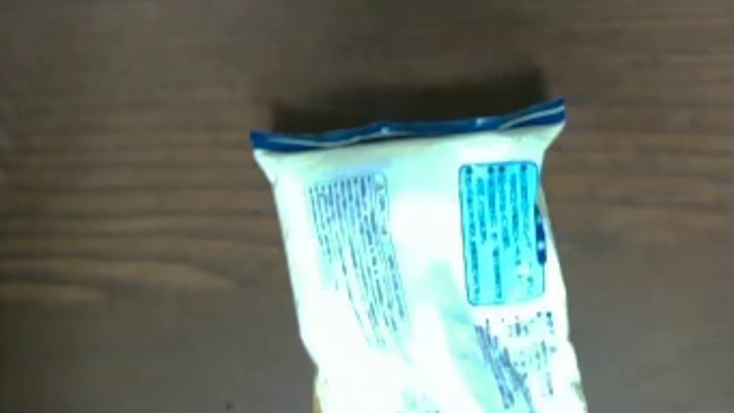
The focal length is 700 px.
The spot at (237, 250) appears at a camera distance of 0.331 m.
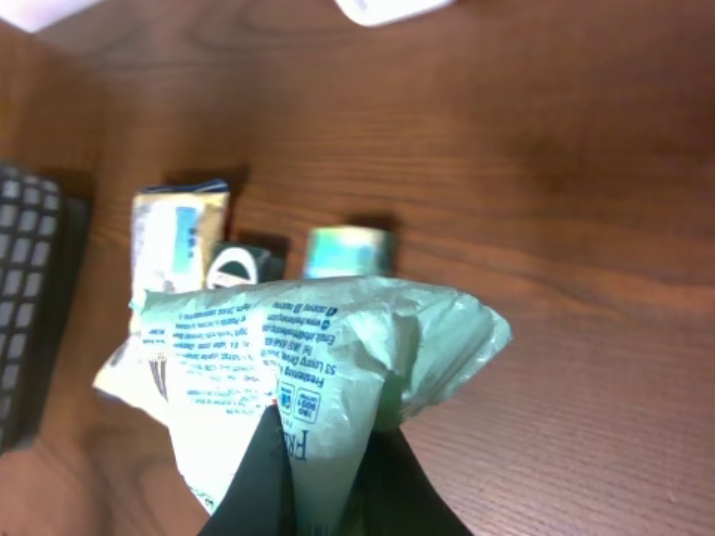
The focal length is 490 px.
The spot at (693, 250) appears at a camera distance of 0.248 m.
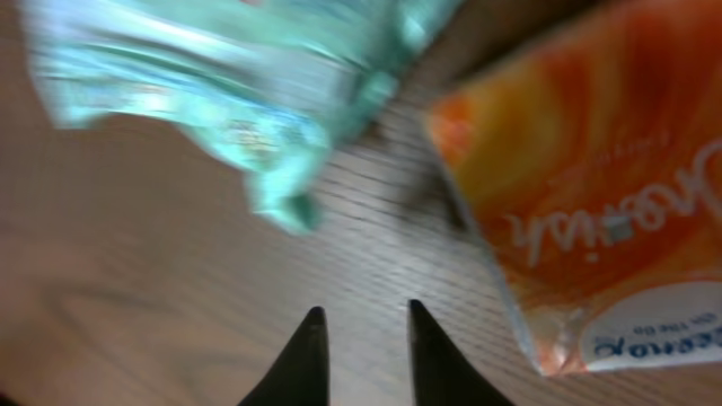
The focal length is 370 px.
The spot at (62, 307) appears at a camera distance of 0.207 m.
